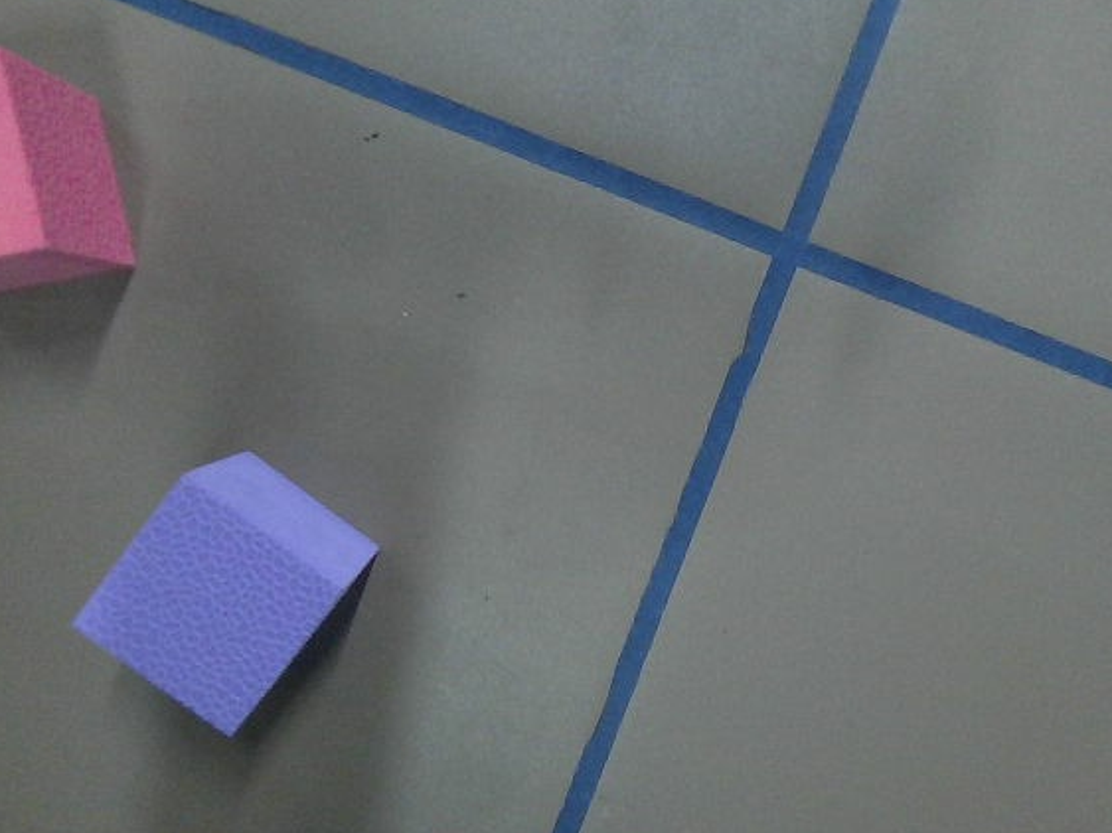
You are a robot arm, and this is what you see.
Q1. Measured side to side, is the purple block larger than 9.9 centimeters? (Y/N)
A1. N

